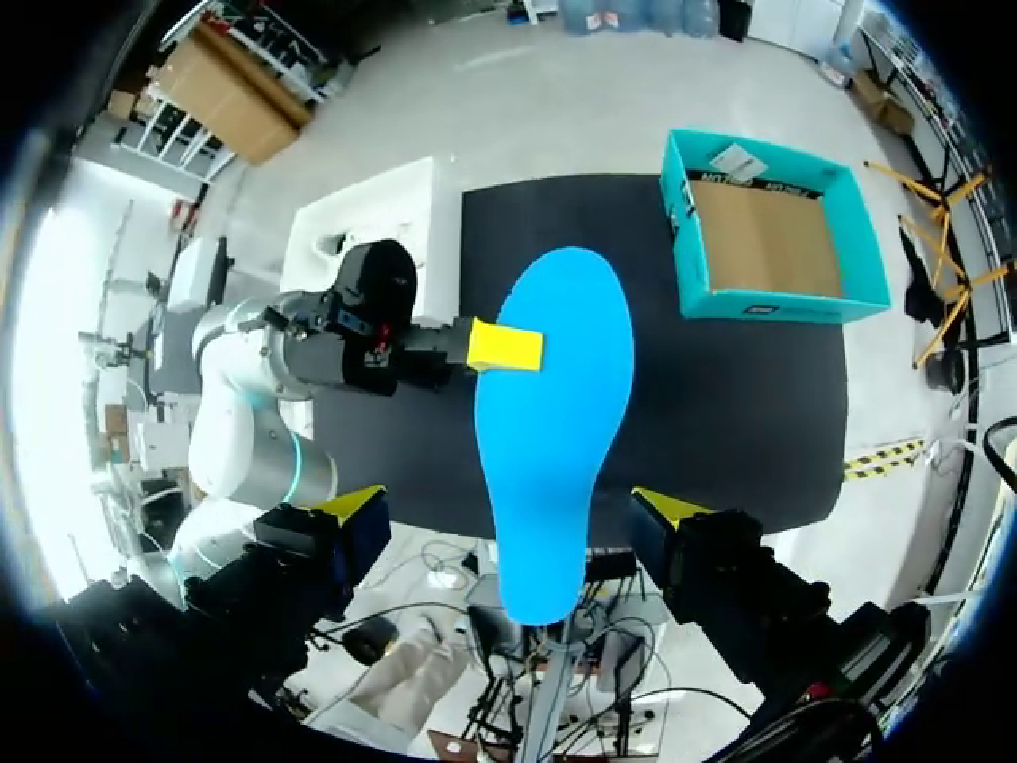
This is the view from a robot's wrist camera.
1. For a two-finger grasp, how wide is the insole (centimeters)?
7.9
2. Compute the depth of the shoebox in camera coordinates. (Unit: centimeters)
46.2
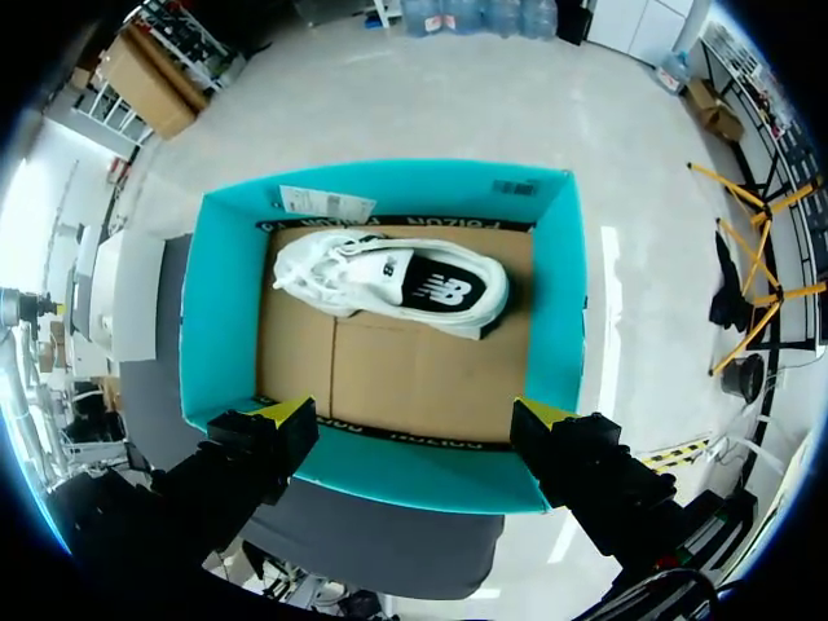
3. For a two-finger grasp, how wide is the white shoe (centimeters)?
7.5
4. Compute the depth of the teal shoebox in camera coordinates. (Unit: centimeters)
27.6
